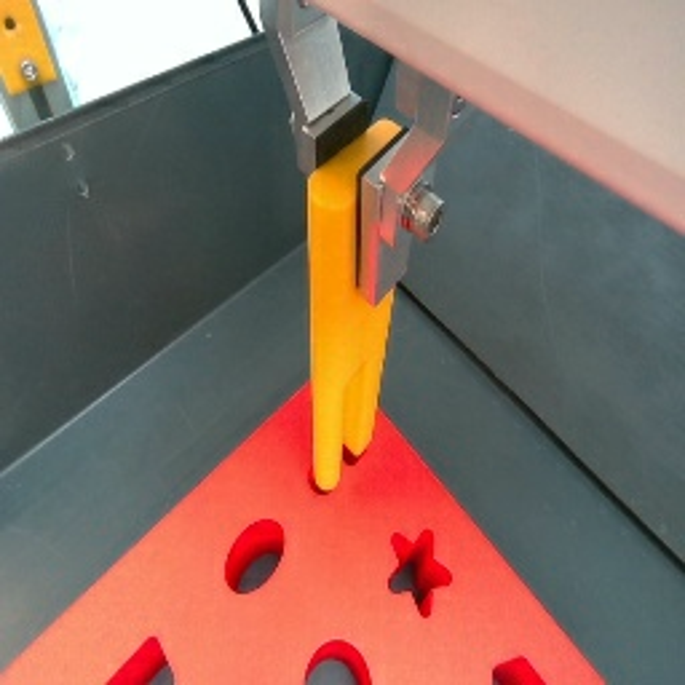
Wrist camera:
distance camera to the surface at (555, 453):
34.2 cm
depth of the surface at (183, 635):
21.8 cm
camera depth of the surface at (92, 600):
22.2 cm
the surface at (100, 560) distance from viewpoint:
27.8 cm
the surface at (295, 635) vs the surface at (309, 60) farther:
The surface at (295, 635)
estimated depth of the surface at (215, 432):
32.8 cm
